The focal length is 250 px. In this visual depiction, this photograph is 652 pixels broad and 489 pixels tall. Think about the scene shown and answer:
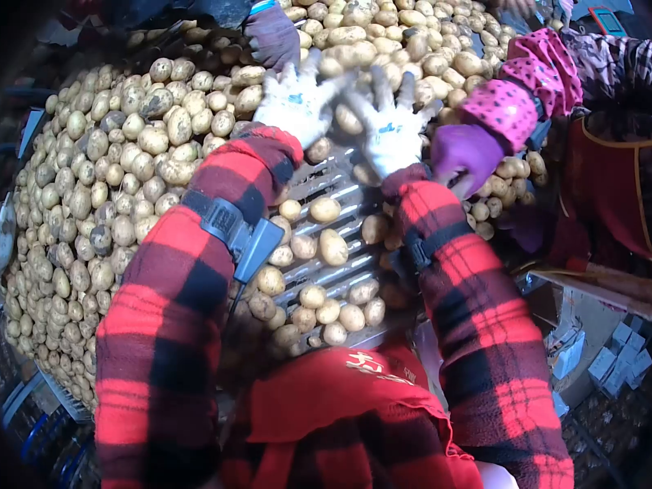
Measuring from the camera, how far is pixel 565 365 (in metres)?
1.329

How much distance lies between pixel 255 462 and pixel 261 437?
0.024 m

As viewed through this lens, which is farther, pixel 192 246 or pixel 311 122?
pixel 311 122

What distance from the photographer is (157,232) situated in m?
0.186

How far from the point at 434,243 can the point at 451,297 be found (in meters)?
0.067

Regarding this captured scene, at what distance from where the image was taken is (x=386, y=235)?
0.415m

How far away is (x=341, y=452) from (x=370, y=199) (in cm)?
37.5

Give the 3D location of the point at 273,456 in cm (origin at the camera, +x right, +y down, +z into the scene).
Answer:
(-4.1, 14.7, 12.7)

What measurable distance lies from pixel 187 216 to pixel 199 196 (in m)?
0.025

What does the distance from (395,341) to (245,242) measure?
369 mm

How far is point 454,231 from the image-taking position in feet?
0.867

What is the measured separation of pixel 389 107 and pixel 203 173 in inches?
10.02

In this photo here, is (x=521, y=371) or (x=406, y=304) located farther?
(x=406, y=304)

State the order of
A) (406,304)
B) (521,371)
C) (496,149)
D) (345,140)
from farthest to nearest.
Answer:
(406,304) → (345,140) → (496,149) → (521,371)

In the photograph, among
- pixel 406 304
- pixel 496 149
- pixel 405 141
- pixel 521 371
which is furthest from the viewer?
pixel 406 304

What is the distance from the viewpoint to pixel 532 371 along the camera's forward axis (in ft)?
0.455

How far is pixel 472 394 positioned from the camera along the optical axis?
0.523ft

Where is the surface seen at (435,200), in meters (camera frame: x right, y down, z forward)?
(0.126, -0.052, 0.270)

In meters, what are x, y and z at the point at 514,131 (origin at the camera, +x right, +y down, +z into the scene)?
(0.232, -0.148, 0.225)

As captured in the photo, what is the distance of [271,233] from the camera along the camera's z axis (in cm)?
25.6

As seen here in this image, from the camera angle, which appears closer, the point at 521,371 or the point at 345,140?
the point at 521,371

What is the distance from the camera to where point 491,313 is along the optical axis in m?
0.191

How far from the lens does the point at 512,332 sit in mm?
169
